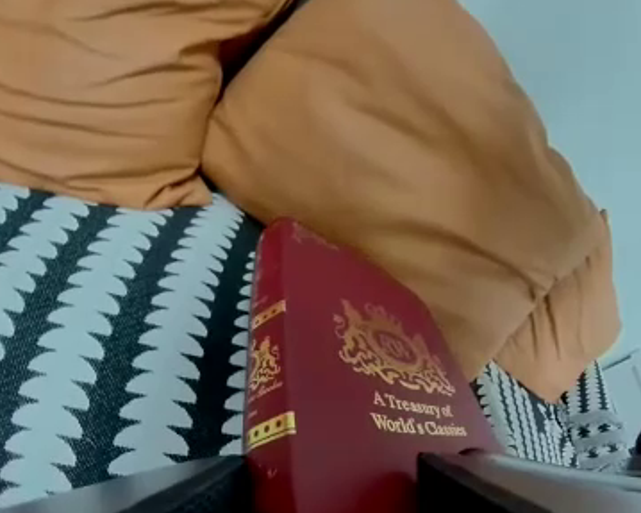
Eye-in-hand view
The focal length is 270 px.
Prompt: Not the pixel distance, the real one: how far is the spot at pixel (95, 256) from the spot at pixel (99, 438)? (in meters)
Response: Around 0.135 meters.

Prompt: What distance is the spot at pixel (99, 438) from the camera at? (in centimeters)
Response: Around 10.6 centimeters.

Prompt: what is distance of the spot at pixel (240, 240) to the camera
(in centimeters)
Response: Around 27.9 centimeters.

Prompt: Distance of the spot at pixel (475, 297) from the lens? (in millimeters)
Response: Around 289 millimeters.

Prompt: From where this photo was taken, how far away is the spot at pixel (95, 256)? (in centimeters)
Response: Around 17.9 centimeters.

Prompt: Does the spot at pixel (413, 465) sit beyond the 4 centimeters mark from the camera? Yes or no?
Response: Yes.

